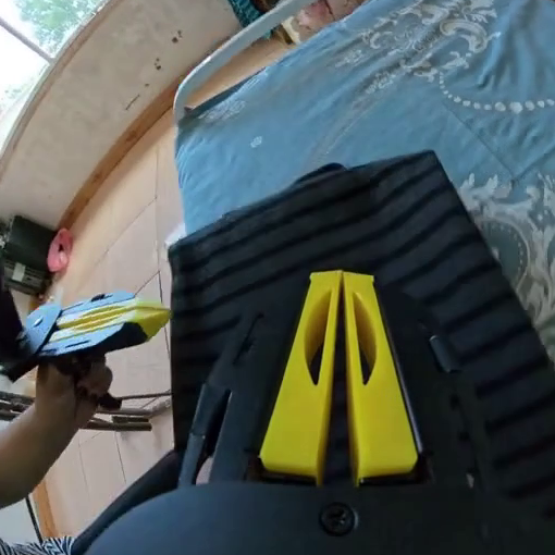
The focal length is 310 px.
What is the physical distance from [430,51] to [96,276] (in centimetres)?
291.6

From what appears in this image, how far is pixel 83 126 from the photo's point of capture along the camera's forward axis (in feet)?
9.090

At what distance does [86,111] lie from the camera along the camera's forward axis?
2.661 m

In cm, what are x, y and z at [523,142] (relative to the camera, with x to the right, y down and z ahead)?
(31.6, -18.7, 29.4)

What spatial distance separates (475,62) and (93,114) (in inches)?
139.01

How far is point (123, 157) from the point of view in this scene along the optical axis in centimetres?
317.2

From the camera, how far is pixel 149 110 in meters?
2.850

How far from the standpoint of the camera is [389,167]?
0.993 feet

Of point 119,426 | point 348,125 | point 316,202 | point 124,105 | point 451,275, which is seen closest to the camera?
point 451,275

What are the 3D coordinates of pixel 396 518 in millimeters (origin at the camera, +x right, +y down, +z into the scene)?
(19, 43, 41)

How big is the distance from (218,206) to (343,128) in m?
0.277

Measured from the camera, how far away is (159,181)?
2.353 m

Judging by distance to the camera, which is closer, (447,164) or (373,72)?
(447,164)

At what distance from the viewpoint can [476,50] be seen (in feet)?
1.225

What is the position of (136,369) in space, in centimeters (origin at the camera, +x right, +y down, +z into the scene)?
(-87.2, 53.9, 174.4)

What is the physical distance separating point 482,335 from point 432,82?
0.428m

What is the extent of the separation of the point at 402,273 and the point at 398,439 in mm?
247

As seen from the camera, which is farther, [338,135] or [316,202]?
[338,135]

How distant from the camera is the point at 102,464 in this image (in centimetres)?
179.9

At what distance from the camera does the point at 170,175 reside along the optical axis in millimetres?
2238

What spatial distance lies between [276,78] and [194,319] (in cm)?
59.8

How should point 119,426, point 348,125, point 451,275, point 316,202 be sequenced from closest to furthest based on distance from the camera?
point 451,275 → point 316,202 → point 348,125 → point 119,426

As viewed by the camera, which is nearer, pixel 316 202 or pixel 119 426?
pixel 316 202
